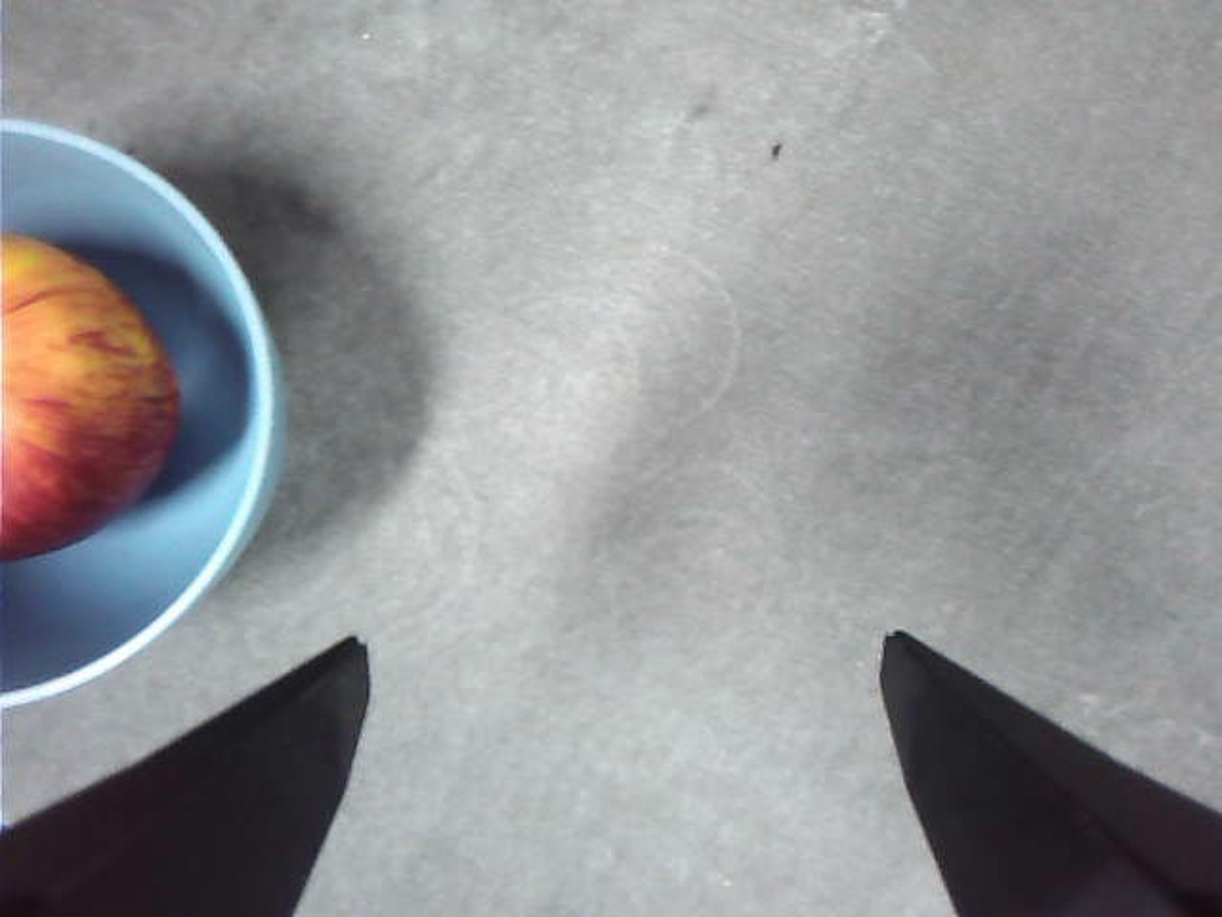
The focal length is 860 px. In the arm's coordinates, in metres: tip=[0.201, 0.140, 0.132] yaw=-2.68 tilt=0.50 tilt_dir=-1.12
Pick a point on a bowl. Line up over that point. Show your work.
Bowl: pixel (83, 606)
Where the gripper would land: (623, 618)
Error right in the picture ≈ -0.124 m
Error up in the picture ≈ 0.004 m
Picture right, in the arm's axes = (cos(yaw), sin(yaw)) = (cos(-2.68), sin(-2.68)) = (-0.895, -0.445)
Picture up, in the arm's axes = (-sin(yaw), cos(yaw)) = (0.445, -0.895)
Move = error right × picture right + error up × picture up = -0.124 × (-0.895, -0.445) + 0.004 × (0.445, -0.895) = (0.113, 0.052) m
New position = tip + move = (0.201, 0.140) + (0.113, 0.052) = (0.314, 0.192) m
Length of the move = √(0.113² + 0.052²) = 0.124 m
Already lined up (within 0.02 m)? 0.124 ≥ 0.02, so no
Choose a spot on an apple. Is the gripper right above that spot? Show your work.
Apple: pixel (90, 383)
Where the gripper would land: (623, 618)
Error right in the picture ≈ -0.109 m
Error up in the picture ≈ 0.050 m
Picture right, in the arm's axes = (cos(yaw), sin(yaw)) = (cos(-2.68), sin(-2.68)) = (-0.895, -0.445)
Picture up, in the arm's axes = (-sin(yaw), cos(yaw)) = (0.445, -0.895)
Move = error right × picture right + error up × picture up = -0.109 × (-0.895, -0.445) + 0.050 × (0.445, -0.895) = (0.120, 0.004) m
New position = tip + move = (0.201, 0.140) + (0.120, 0.004) = (0.321, 0.144) m
Length of the move = √(0.120² + 0.004²) = 0.120 m
Lined up (within 0.02 m)? 0.120 ≥ 0.02, so no
